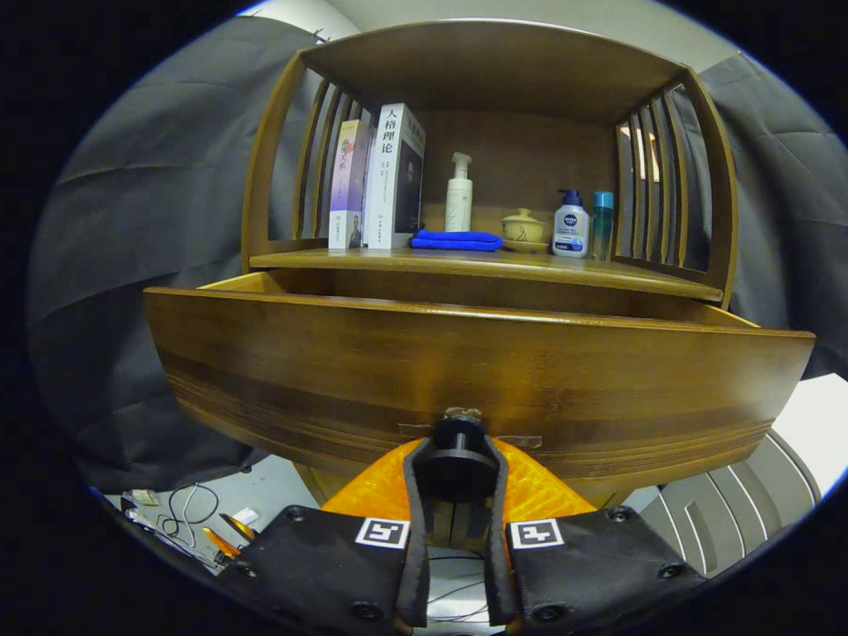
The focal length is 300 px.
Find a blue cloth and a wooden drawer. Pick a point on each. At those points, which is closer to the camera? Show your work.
Blue cloth: pixel (482, 241), depth: about 43.8 cm
Wooden drawer: pixel (321, 358), depth: about 14.0 cm
Compare the depths: 14.0 < 43.8
Closer: wooden drawer
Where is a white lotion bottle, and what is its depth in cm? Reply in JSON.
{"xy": [459, 198], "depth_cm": 46.9}
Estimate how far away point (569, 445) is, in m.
0.146
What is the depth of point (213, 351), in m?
0.151
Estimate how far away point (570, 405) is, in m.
0.137
